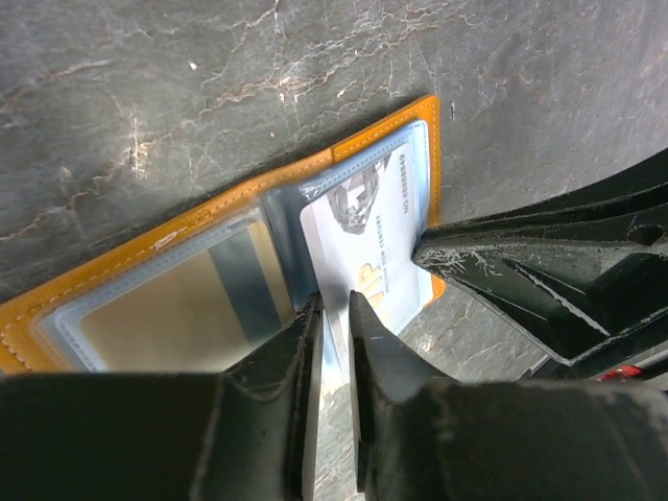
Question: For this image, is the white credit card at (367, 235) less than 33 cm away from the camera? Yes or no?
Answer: yes

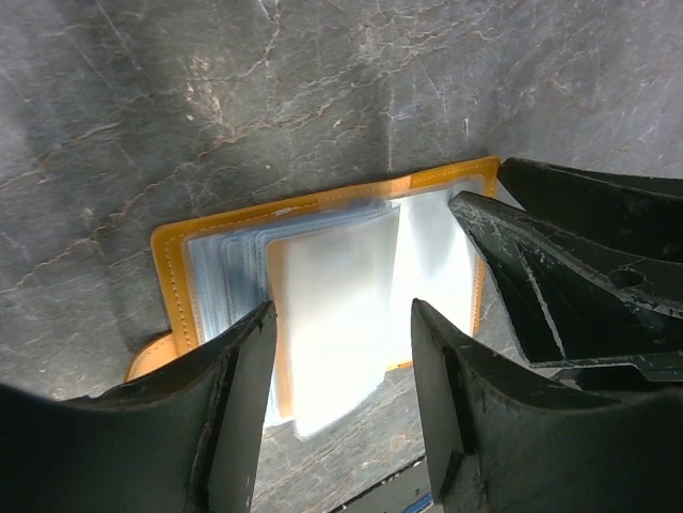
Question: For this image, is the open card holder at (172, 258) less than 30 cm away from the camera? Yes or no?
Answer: yes

